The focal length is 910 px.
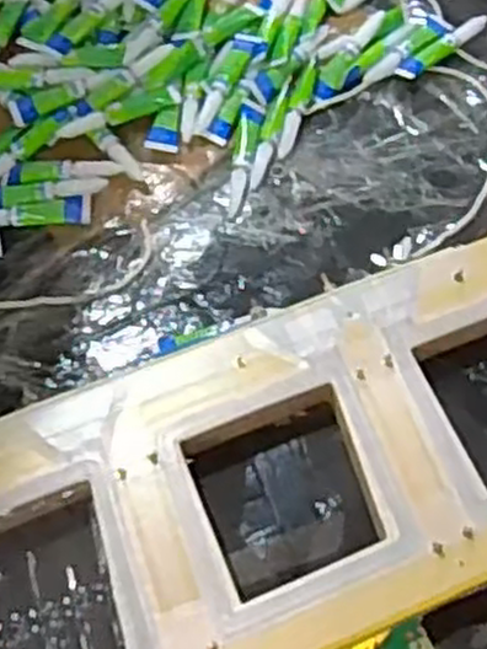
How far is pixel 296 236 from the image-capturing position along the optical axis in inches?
22.79

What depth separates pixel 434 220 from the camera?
22.58 inches

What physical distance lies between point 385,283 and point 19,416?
0.695 feet

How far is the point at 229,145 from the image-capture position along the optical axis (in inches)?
23.30

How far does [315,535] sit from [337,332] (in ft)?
0.357

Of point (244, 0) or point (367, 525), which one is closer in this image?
point (367, 525)

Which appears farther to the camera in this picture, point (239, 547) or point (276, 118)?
point (276, 118)

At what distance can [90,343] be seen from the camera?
0.560m

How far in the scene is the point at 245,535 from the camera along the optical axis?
20.24 inches

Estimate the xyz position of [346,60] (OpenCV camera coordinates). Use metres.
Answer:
(0.071, -0.182, 0.606)

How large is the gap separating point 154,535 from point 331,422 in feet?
0.381

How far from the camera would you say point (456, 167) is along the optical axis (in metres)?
0.587

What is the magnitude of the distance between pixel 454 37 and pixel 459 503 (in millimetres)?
325

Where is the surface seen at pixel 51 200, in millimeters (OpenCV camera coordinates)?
(-121, -79, 582)

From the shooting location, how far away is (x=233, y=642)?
0.461m

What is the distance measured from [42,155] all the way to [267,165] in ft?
0.476

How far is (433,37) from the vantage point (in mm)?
611

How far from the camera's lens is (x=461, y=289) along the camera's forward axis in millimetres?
518

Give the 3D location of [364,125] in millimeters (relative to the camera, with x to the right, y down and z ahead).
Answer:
(83, -135, 603)

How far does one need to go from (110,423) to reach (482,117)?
317 millimetres
